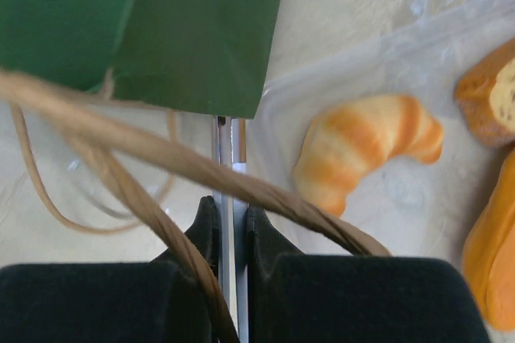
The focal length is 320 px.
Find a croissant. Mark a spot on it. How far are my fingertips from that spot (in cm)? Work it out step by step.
Where the fingertips would meet: at (235, 205), depth: about 15.0 cm
Croissant: at (376, 128), depth: about 19.6 cm
Forward = object depth - fingertip depth = 19.6 - 15.0 = 4.6 cm
Right of the fingertips: about 8.7 cm
Down from the fingertips: about -4.2 cm
Total distance = sqrt(forward^2 + right^2 + down^2) = sqrt(4.6^2 + 8.7^2 + (-4.2)^2) = 10.7 cm
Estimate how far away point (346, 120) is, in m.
0.200
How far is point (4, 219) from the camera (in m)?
0.213
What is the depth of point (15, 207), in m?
0.212
